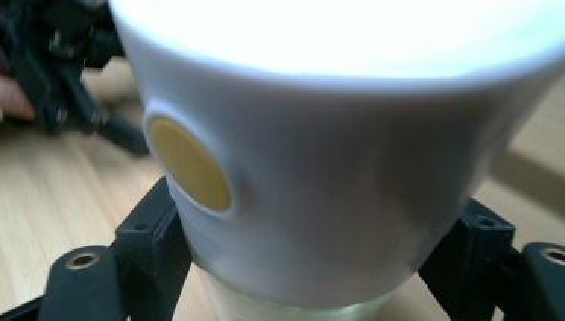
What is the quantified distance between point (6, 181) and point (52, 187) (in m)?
0.036

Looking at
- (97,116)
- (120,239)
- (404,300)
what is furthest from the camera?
(97,116)

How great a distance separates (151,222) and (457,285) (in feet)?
0.231

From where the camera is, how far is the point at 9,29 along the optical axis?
21.0 cm

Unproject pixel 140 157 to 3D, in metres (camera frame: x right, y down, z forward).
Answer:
(-0.108, -0.002, 0.245)

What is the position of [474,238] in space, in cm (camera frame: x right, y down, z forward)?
(4.1, 1.7, 7.2)

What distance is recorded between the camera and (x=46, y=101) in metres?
0.217

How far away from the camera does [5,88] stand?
23.2cm

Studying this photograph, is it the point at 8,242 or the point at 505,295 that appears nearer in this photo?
the point at 505,295

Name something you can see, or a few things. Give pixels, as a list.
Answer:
- white cap (340,137)

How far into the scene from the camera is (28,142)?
254mm

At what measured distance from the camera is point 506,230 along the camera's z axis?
7.3cm

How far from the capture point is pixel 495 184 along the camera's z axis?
232 millimetres

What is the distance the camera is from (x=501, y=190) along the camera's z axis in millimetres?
228

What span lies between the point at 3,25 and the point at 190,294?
21.5cm

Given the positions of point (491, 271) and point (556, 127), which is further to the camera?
point (556, 127)

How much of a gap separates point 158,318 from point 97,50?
22.8 centimetres

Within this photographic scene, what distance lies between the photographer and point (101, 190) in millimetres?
222
